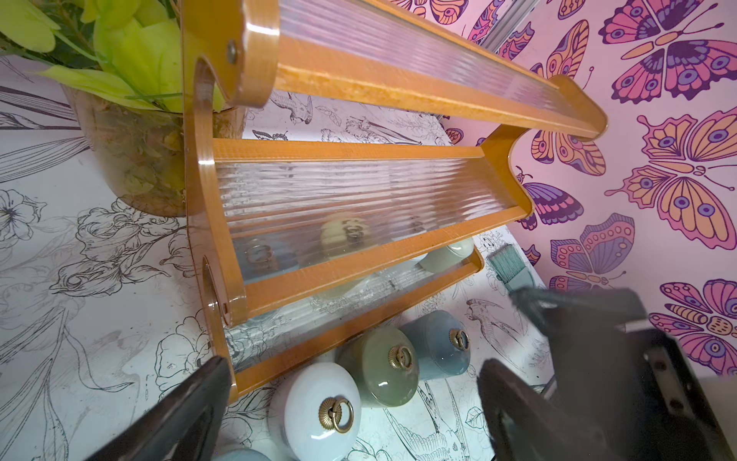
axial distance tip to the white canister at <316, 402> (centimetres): 8
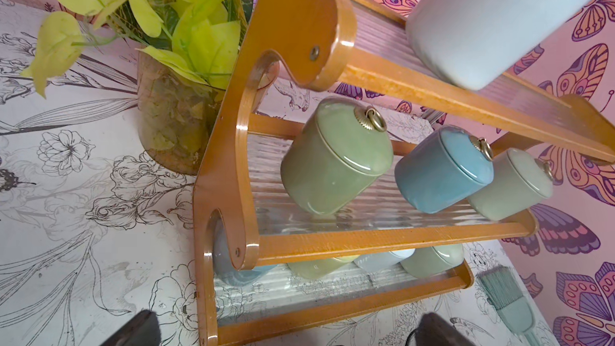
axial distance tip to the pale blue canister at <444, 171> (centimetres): 19
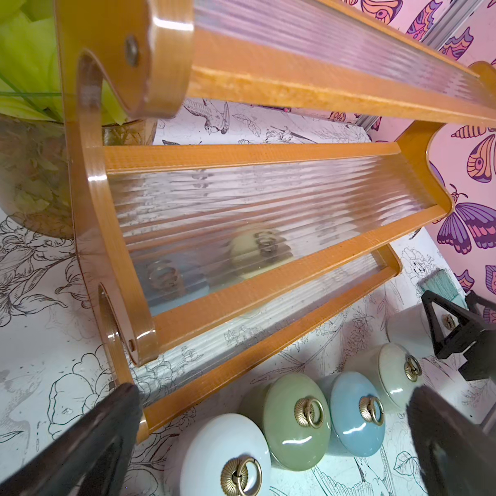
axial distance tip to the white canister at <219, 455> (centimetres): 6
